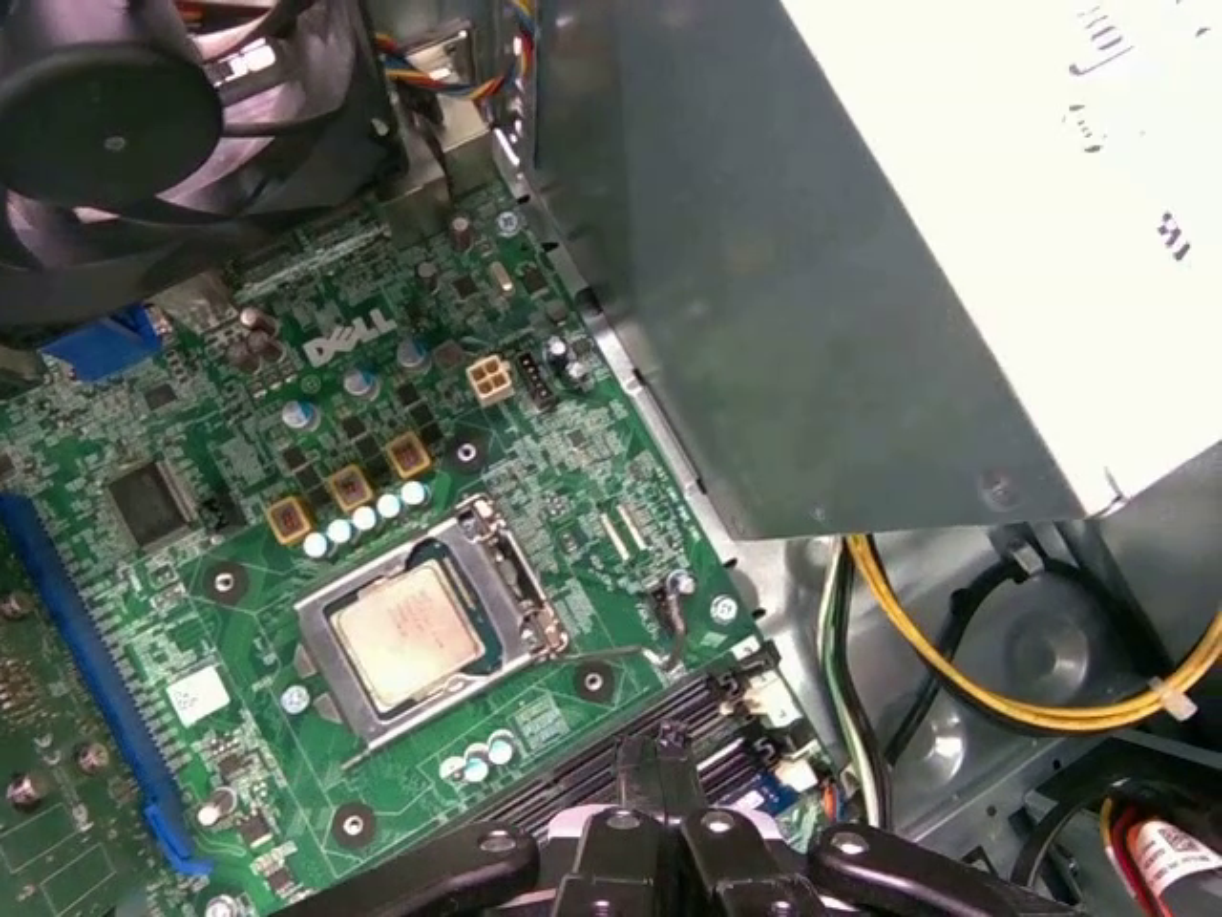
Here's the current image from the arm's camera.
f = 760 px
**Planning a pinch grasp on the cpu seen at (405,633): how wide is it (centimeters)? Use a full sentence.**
To fit around the cpu seen at (405,633), the fingers should spread 3.3 centimeters.

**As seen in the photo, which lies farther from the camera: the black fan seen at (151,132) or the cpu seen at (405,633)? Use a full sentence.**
Of the black fan seen at (151,132) and the cpu seen at (405,633), the one farther from the camera is the cpu.

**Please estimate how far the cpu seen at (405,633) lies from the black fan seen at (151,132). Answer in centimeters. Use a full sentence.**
The straight-line distance between the cpu seen at (405,633) and the black fan seen at (151,132) is 13.2 centimeters.

